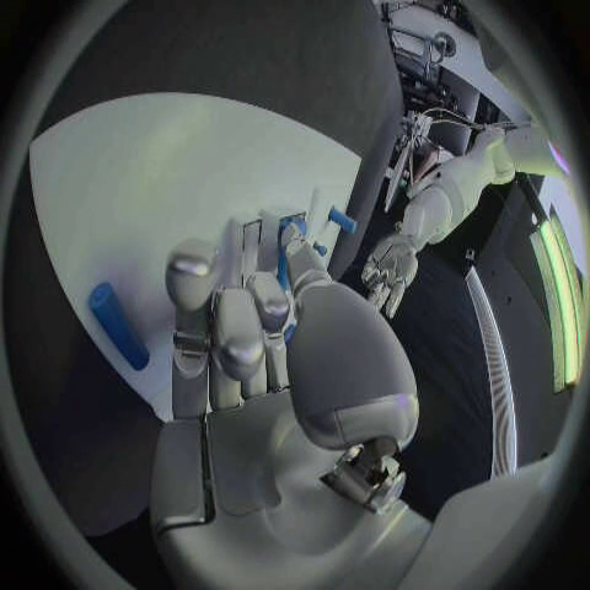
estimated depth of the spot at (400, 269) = 28 centimetres
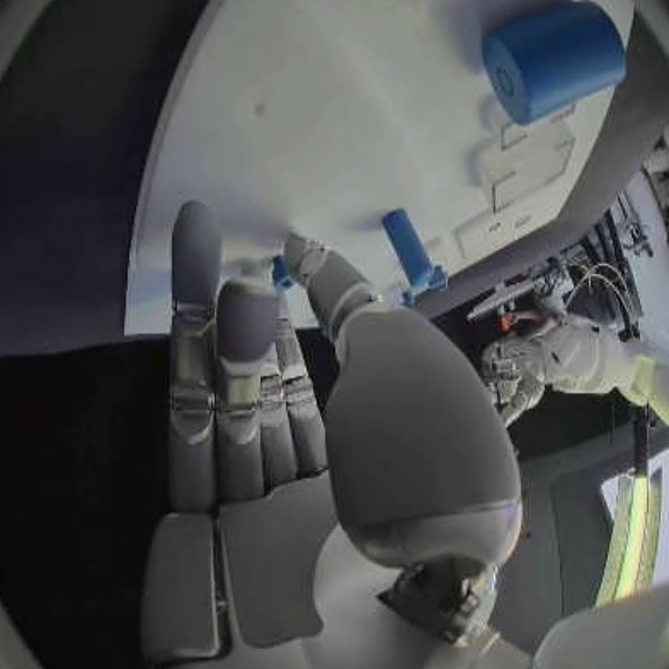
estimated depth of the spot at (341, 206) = 12 centimetres
